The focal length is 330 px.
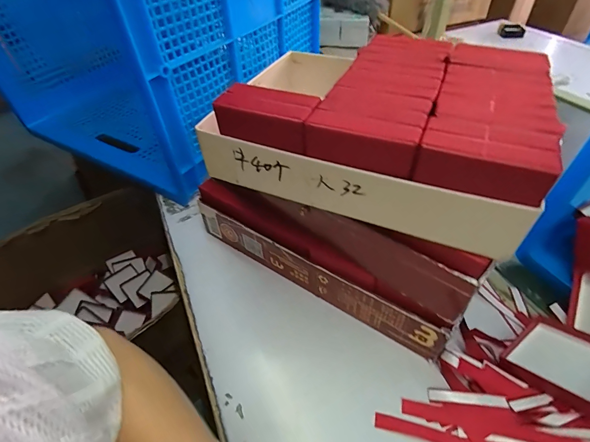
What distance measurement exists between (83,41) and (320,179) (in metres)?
1.482

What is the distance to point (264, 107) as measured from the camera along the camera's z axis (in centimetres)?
29.2

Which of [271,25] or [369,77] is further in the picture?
[271,25]

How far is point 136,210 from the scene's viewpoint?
42.20 inches

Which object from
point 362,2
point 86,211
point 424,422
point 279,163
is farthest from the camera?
point 362,2

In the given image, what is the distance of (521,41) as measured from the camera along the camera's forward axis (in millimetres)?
1205

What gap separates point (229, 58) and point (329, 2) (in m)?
0.845

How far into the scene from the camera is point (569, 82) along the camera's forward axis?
95.9cm

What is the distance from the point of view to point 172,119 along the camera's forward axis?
547 mm

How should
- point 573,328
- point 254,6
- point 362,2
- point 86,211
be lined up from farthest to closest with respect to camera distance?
point 362,2
point 86,211
point 254,6
point 573,328

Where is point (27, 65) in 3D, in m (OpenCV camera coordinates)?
(-1.203, -0.700, 1.501)

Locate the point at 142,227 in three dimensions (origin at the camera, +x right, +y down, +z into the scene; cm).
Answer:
(-50.7, 2.2, 110.8)

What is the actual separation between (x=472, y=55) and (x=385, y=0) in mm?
947

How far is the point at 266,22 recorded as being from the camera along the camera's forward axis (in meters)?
0.616

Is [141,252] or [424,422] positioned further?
[141,252]

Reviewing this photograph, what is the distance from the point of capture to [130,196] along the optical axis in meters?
1.044

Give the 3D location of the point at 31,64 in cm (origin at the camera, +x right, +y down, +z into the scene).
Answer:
(-118.4, -70.4, 150.0)

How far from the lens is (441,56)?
1.138ft

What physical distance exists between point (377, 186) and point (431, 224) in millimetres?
57

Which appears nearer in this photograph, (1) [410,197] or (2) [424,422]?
(1) [410,197]

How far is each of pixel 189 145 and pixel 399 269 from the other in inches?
16.39

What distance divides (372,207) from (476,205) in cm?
8.3

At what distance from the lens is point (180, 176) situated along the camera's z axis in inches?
23.68
